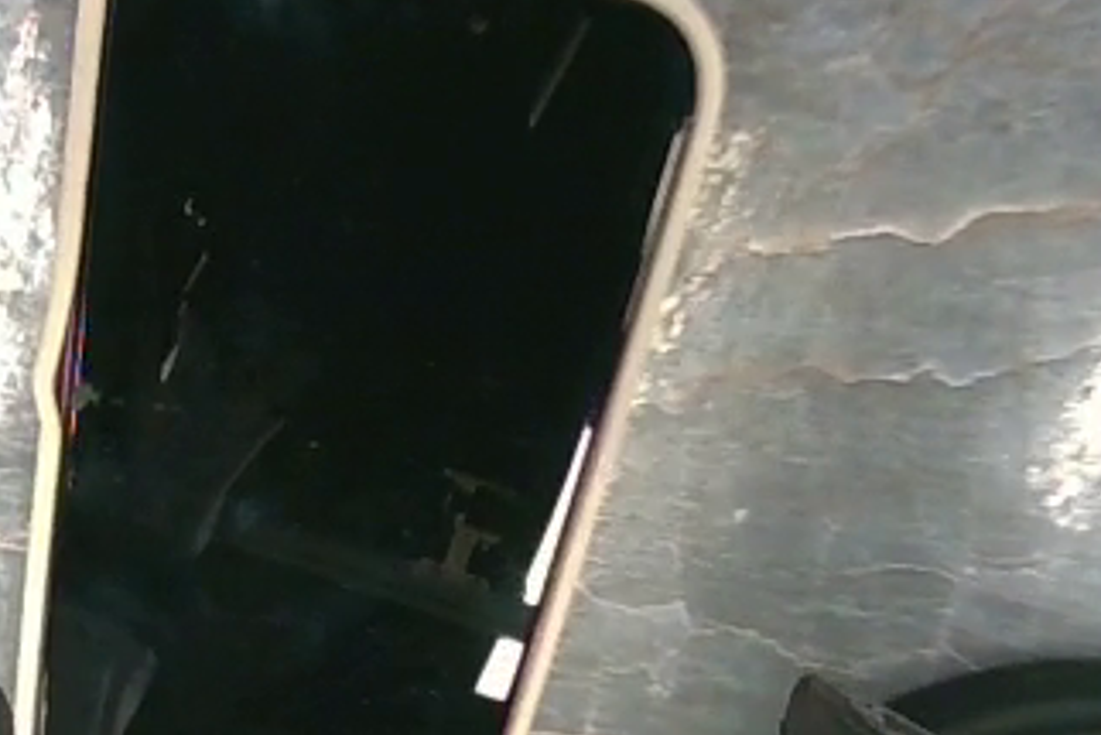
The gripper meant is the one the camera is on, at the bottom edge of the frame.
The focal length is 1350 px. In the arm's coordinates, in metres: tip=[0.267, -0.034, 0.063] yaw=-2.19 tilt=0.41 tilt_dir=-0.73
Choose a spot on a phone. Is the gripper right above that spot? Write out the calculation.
Phone: at (388, 141)
Spot straight below the gripper: (386, 552)
Gap right in the picture ≈ 0.001 m
Gap up in the picture ≈ 0.056 m
Picture right, in the arm's axes = (cos(yaw), sin(yaw)) = (cos(-2.19), sin(-2.19)) = (-0.580, -0.814)
Picture up, in the arm's axes = (-sin(yaw), cos(yaw)) = (0.814, -0.580)
Move = gap right × picture right + gap up × picture up = 0.001 × (-0.580, -0.814) + 0.056 × (0.814, -0.580) = (0.045, -0.033) m
New position = tip + move = (0.267, -0.034) + (0.045, -0.033) = (0.312, -0.067) m
Length of the move = √(0.045² + (-0.033)²) = 0.056 m
Lined up (within 0.02 m)? 0.056 ≥ 0.02, so no
